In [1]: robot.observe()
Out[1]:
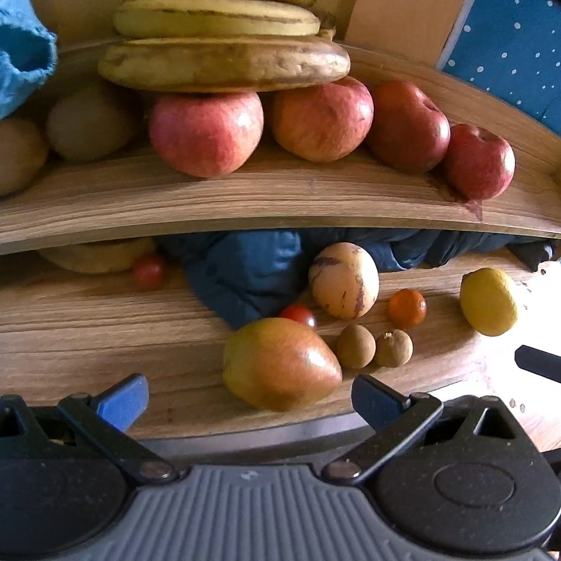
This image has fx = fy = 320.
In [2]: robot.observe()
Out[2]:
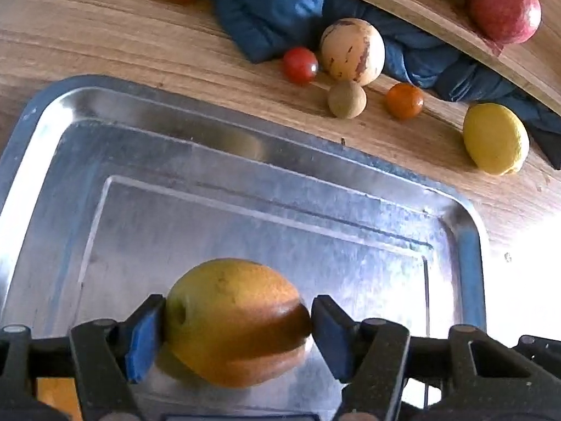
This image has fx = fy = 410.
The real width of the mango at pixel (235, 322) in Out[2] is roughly 5.1cm.
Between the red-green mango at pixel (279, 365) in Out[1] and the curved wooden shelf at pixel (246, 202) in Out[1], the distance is 9.1cm.
